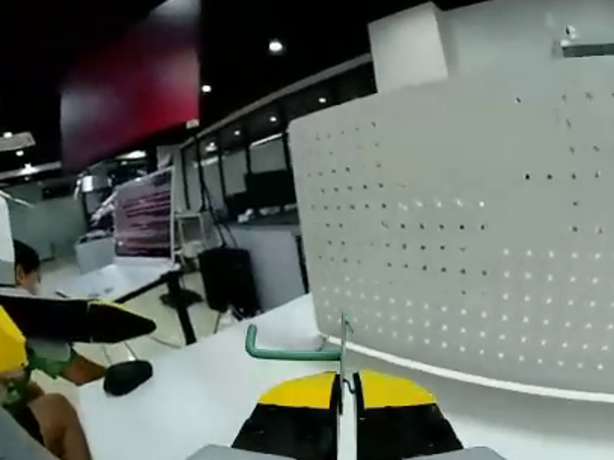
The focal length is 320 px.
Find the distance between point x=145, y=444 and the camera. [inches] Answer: 11.4 in
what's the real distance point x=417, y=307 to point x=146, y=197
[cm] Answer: 73.4 cm
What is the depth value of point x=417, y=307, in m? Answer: 0.384 m
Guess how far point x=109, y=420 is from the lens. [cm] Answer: 32.6 cm
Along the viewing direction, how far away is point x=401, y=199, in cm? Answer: 37.2 cm
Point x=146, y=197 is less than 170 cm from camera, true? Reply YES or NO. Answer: YES
